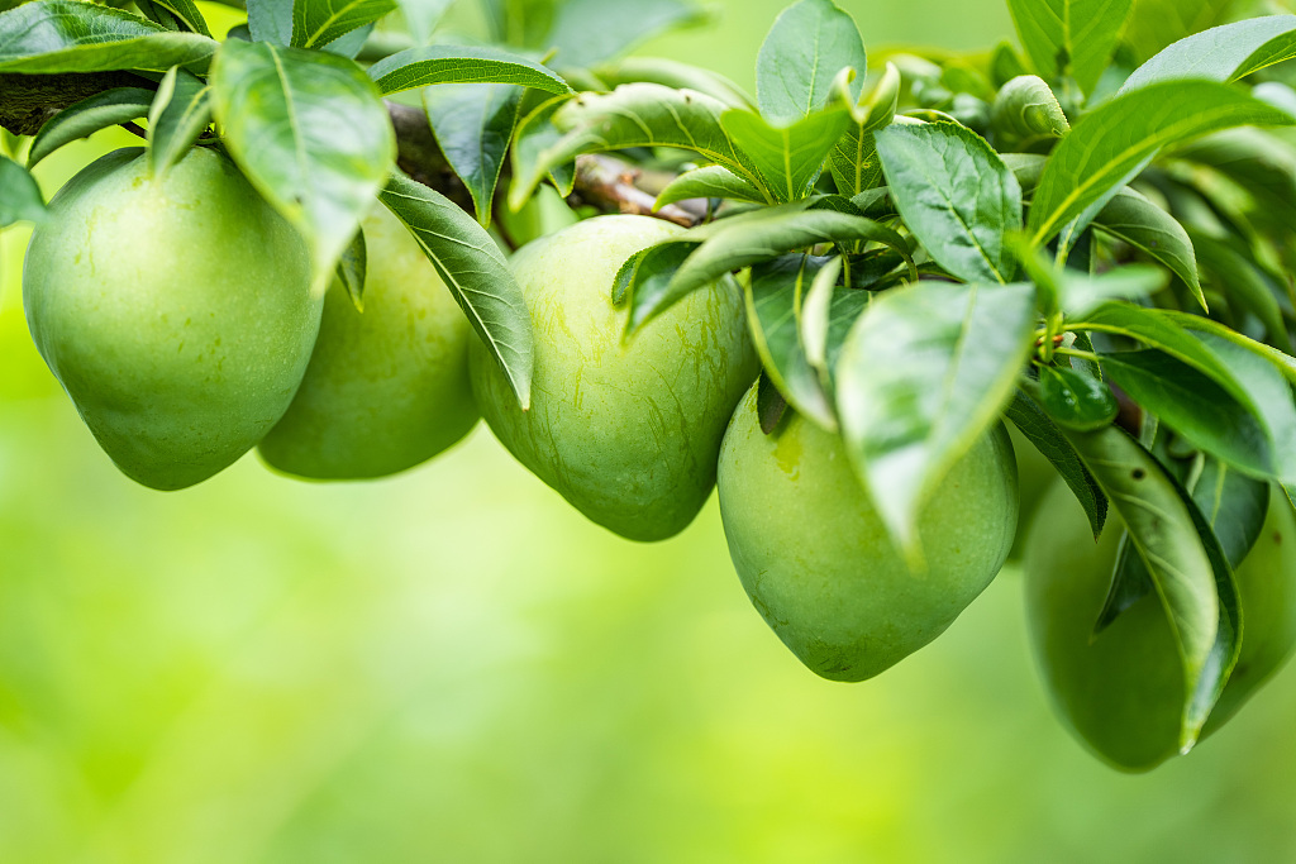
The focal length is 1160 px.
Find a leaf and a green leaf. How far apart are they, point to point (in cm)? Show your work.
Leaf: pixel (1162, 550), depth ≈ 20.4 cm
Green leaf: pixel (753, 249), depth ≈ 18.5 cm
Offset in the image plane ≈ 8.9 cm
Depth offset = 20.4 - 18.5 = 1.9 cm
Total distance = sqrt(offset in the image plane^2 + depth offset^2) = sqrt(8.9^2 + 1.9^2) = 9.1 cm
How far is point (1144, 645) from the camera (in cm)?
28.5
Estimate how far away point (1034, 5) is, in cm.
25.2
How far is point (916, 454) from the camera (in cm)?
14.0
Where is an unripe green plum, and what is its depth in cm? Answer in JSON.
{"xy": [171, 311], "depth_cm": 20.2}
